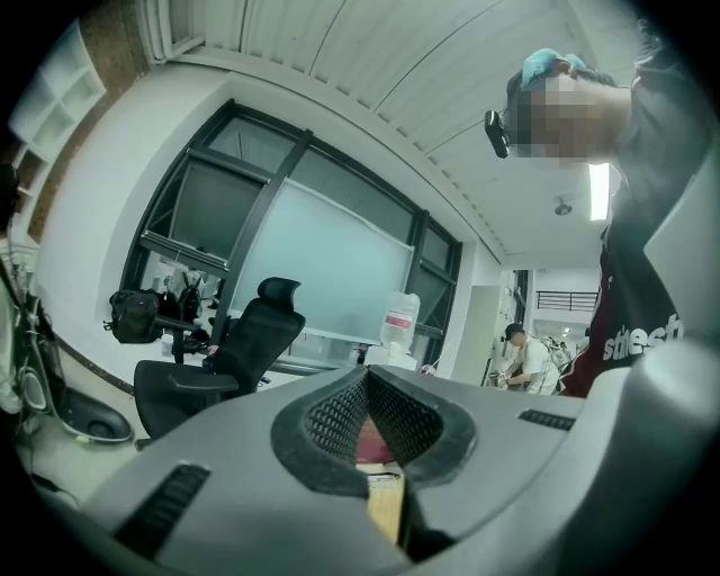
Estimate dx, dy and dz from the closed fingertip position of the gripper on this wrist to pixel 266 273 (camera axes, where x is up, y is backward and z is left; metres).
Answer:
(0.124, -1.191, 0.821)

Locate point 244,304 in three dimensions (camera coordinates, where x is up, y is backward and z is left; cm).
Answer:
(-18.1, -121.1, 96.8)

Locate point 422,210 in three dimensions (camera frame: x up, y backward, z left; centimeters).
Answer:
(99.4, -216.8, -82.6)

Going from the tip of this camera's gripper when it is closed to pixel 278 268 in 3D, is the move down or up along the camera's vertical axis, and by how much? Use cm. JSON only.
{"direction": "up", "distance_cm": 17.4}

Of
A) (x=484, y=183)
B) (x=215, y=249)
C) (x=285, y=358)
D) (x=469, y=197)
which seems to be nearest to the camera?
(x=215, y=249)

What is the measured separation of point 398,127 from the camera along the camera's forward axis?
1.365 metres

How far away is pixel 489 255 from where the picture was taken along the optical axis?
2.635 m

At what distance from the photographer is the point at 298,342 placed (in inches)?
61.22

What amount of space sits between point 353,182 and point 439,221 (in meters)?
1.344

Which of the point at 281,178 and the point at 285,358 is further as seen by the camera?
the point at 285,358

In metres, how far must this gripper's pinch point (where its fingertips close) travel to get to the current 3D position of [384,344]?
1.255

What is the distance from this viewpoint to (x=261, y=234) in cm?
127.1

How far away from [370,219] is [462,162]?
127.7 centimetres

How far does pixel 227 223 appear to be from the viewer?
3.838 ft

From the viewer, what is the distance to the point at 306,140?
4.332ft

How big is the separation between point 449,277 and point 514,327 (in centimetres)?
117.5

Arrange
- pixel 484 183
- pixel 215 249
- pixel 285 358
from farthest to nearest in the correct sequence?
pixel 484 183
pixel 285 358
pixel 215 249

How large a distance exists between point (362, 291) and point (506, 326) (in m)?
2.134

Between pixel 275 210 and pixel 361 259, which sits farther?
pixel 361 259

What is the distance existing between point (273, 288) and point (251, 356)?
0.415 meters

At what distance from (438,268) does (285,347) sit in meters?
2.108

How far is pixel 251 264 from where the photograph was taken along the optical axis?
1.237 meters

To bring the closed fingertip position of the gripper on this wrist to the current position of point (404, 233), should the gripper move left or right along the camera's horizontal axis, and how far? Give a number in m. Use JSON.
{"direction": "right", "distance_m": 0.550}

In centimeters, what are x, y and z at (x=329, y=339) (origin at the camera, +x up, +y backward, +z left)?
(-60.2, -170.8, 35.7)

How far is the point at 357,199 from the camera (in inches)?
71.50

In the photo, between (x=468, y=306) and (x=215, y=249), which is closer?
(x=215, y=249)

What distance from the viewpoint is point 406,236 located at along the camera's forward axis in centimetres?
220.2
